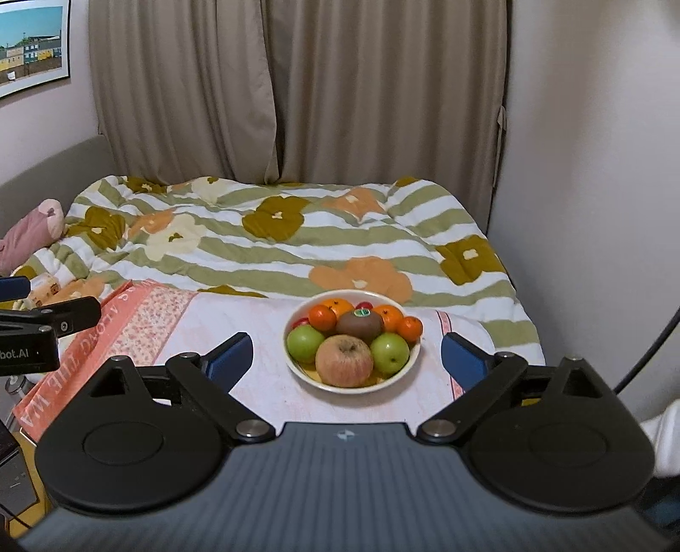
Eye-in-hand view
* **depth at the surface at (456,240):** 1044 mm
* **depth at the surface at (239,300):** 555 mm
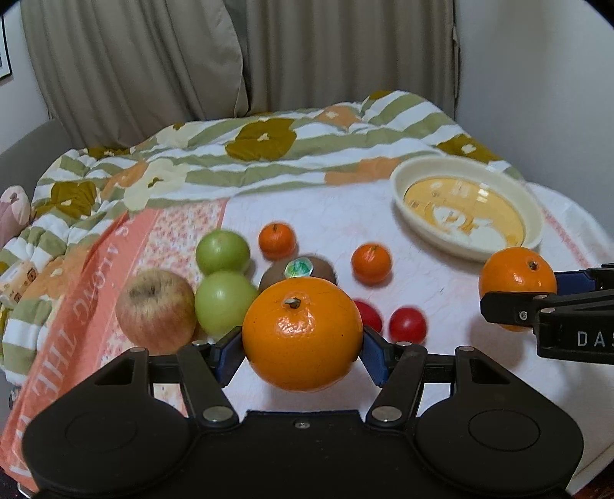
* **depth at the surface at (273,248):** 279 mm
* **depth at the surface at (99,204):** 850 mm
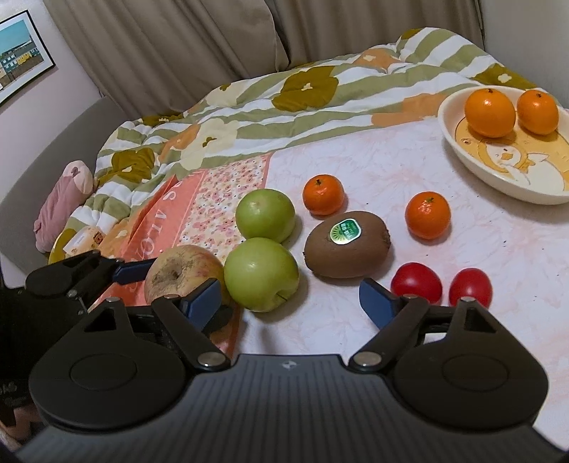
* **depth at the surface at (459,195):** 202 mm
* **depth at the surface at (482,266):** 156 mm
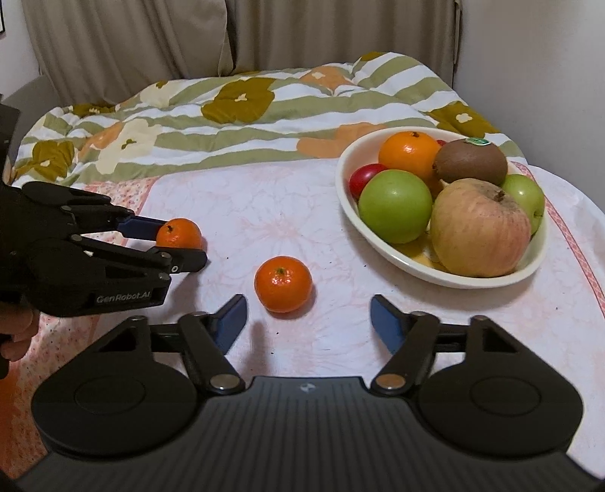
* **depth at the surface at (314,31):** 1023 mm
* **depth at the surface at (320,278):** 201 mm
